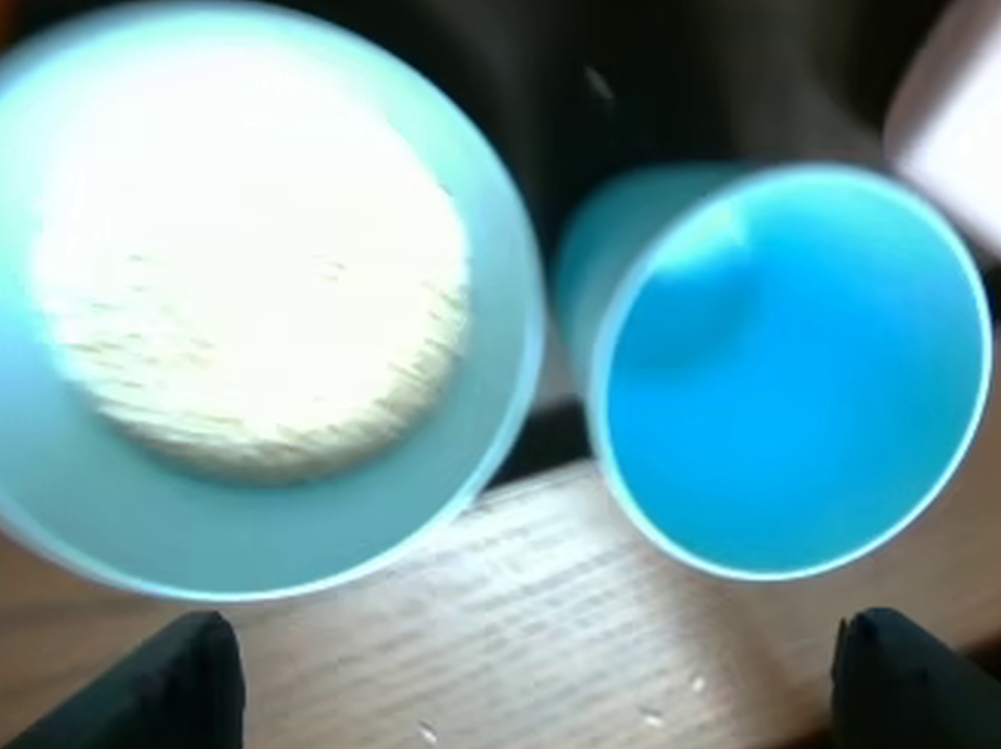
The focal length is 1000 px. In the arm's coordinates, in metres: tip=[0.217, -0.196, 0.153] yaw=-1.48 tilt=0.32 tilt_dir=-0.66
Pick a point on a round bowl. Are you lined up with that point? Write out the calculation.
Round bowl: pixel (182, 535)
Where the gripper would land: (403, 321)
Offset right in the image ≈ -0.049 m
Offset up in the image ≈ -0.042 m
Image right, in the arm's axes = (cos(yaw), sin(yaw)) = (cos(-1.48), sin(-1.48)) = (0.091, -0.996)
Image up, in the arm's axes = (-sin(yaw), cos(yaw)) = (0.996, 0.091)
Move = offset right × image right + offset up × image up = -0.049 × (0.091, -0.996) + (-0.042) × (0.996, 0.091) = (-0.046, 0.045) m
Goal = tip + move = (0.217, -0.196) + (-0.046, 0.045) = (0.171, -0.151) m
Length of the move = √((-0.046)² + 0.045²) = 0.064 m
Lined up (within 0.02 m)? 0.064 ≥ 0.02, so no
